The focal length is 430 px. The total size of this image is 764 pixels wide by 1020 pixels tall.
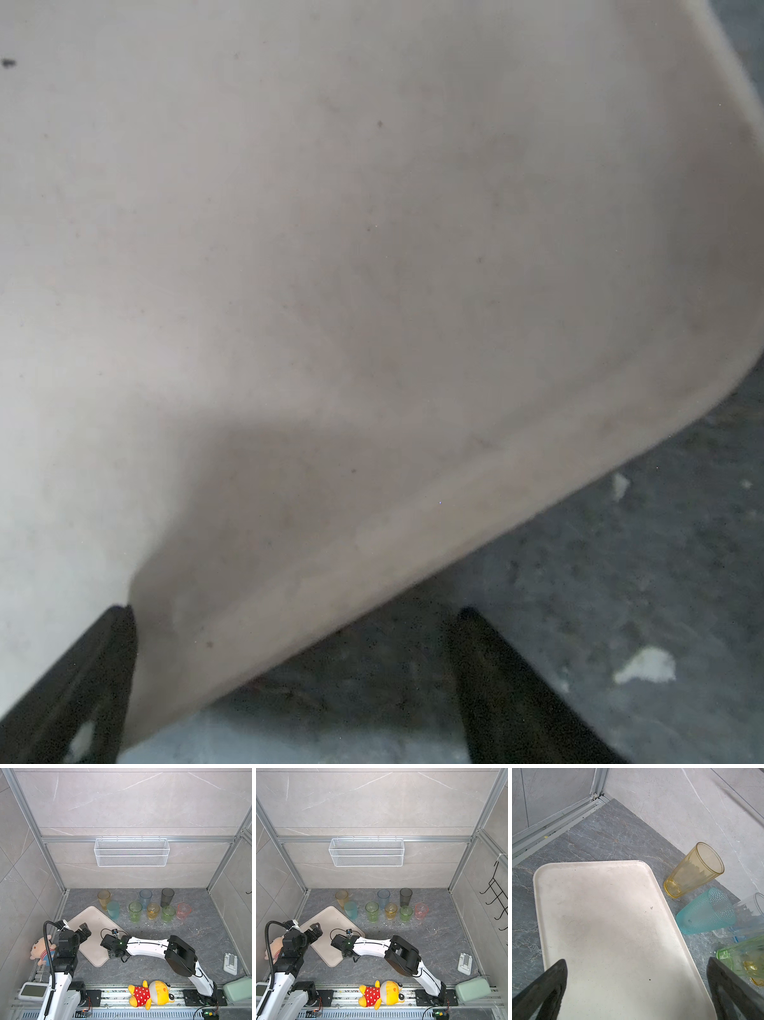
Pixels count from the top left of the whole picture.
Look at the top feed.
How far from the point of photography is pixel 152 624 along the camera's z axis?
0.087m

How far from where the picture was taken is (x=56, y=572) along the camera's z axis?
0.083 metres

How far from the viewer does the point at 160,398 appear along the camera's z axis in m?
0.085

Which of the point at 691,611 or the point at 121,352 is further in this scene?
the point at 691,611

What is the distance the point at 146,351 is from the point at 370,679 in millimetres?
83

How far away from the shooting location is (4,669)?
0.083 meters

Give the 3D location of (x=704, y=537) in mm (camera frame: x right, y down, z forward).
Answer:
(66, 31, 107)

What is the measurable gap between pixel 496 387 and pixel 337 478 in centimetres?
3.8

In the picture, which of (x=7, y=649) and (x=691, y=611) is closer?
(x=7, y=649)

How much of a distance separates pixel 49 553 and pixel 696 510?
0.141 meters

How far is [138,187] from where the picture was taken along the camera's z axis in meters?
0.083

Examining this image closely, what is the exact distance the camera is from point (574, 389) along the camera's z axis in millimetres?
99

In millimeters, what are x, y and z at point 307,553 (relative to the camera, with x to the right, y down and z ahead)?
(-17, 35, 91)

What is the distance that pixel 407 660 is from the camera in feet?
0.317

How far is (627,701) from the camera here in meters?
0.105
